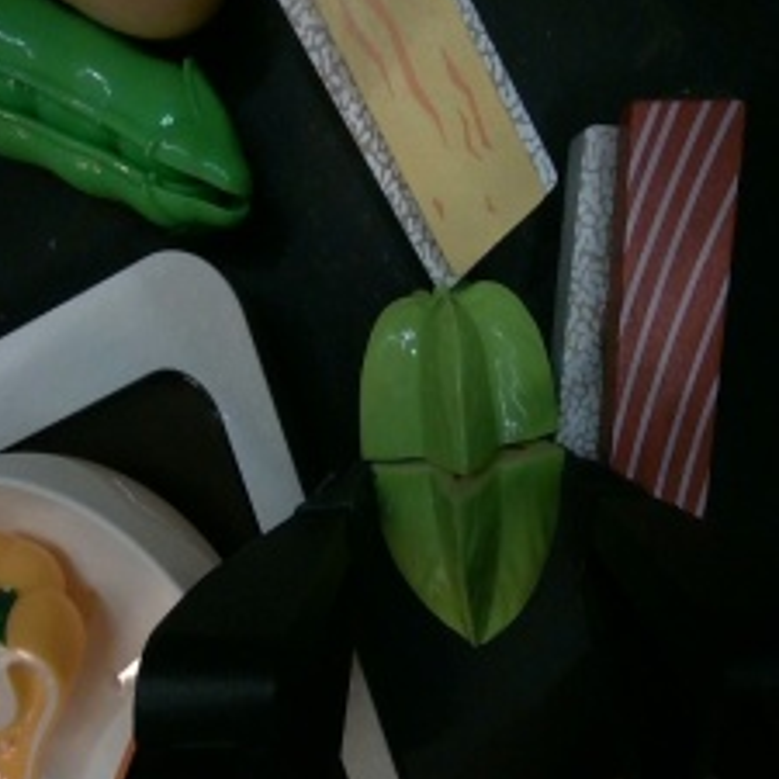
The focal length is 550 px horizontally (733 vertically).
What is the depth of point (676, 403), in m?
0.133
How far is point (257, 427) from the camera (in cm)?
13.7
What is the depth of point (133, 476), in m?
0.143
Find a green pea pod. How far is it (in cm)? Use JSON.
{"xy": [98, 122], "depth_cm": 13.4}
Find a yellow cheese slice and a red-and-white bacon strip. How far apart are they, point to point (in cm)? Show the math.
Yellow cheese slice: at (410, 109), depth ≈ 12.3 cm
Red-and-white bacon strip: at (666, 289), depth ≈ 12.9 cm
Offset across the image ≈ 6.8 cm
Depth offset = 12.9 - 12.3 = 0.6 cm
Straight-line distance = sqrt(offset across the image^2 + depth offset^2) = sqrt(6.8^2 + 0.6^2) = 6.8 cm
